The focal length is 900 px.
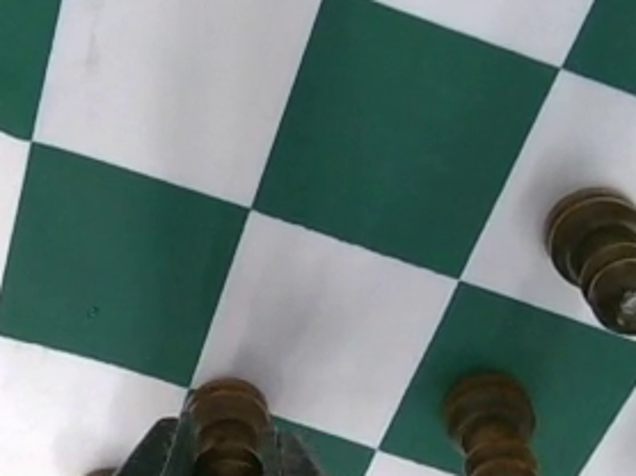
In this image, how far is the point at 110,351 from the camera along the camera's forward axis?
0.520 feet

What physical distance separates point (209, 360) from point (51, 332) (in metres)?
0.029

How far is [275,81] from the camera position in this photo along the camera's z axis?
14.1 centimetres

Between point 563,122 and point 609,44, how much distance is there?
13 millimetres

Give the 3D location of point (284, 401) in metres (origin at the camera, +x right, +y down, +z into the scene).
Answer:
(-0.006, 0.030, 0.162)

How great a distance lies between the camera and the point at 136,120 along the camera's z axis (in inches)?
5.63

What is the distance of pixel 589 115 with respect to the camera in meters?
0.143

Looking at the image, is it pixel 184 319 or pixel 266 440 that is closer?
pixel 266 440

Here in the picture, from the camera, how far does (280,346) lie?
15.8 centimetres

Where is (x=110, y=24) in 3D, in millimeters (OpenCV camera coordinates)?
(-32, -32, 138)

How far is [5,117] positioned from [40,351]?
0.043 metres

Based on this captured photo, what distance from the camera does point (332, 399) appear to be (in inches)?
6.37

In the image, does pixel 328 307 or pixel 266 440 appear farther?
pixel 328 307

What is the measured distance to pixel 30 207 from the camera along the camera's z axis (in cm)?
14.8

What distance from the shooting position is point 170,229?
150mm

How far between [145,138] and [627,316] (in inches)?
3.04

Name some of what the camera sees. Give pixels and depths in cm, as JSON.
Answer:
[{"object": "dark brown pawn", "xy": [232, 447], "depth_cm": 14.2}, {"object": "board", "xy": [195, 49], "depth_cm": 13.9}]
